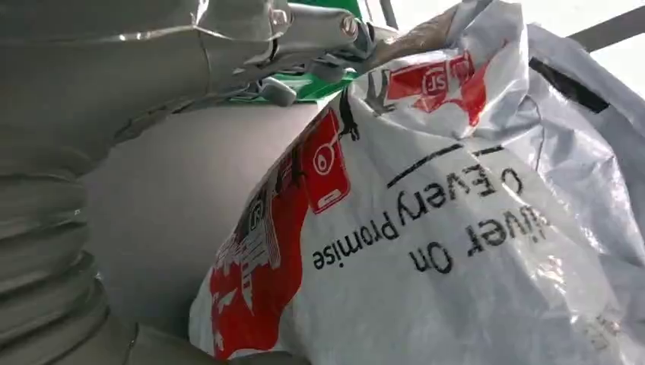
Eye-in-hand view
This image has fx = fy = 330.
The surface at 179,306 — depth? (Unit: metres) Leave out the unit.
0.254
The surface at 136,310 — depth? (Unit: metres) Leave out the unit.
0.228
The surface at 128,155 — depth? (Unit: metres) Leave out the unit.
0.251
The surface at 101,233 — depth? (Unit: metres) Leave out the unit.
0.223
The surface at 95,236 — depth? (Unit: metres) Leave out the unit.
0.219
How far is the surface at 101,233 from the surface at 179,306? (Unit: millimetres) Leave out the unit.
80
